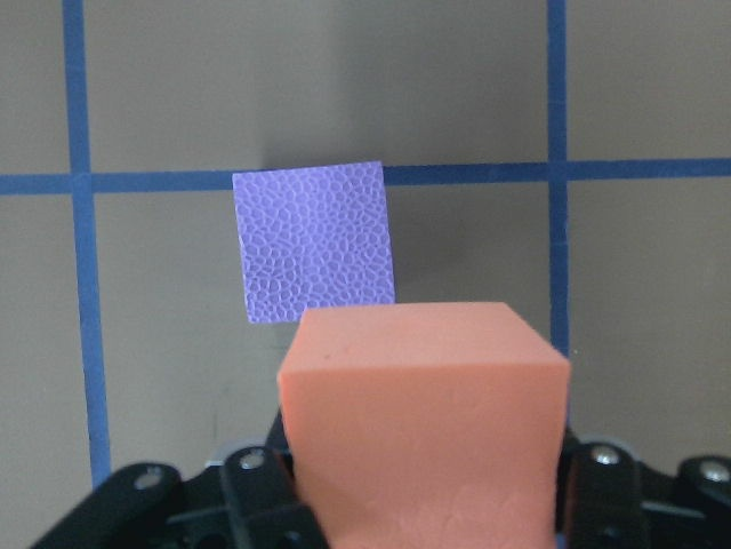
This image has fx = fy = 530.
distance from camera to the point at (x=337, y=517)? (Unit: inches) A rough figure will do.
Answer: ~3 in
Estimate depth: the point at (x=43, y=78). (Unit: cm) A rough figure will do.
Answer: ~26 cm
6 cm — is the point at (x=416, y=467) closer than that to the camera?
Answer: no
